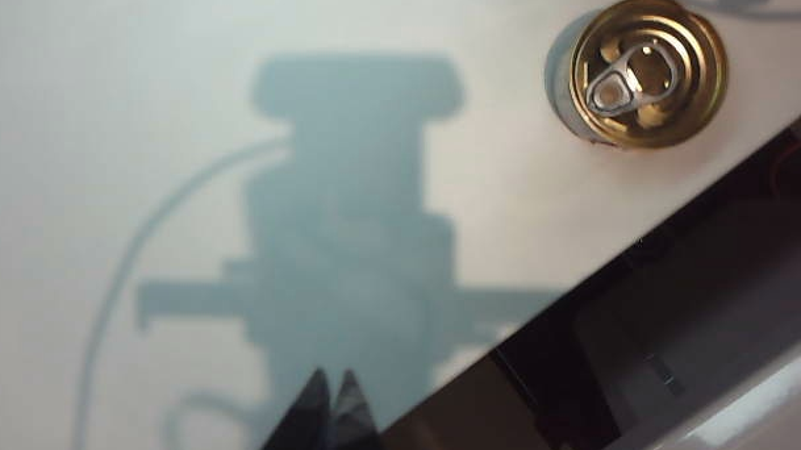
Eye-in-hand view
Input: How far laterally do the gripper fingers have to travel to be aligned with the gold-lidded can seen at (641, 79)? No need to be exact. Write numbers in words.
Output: four inches right
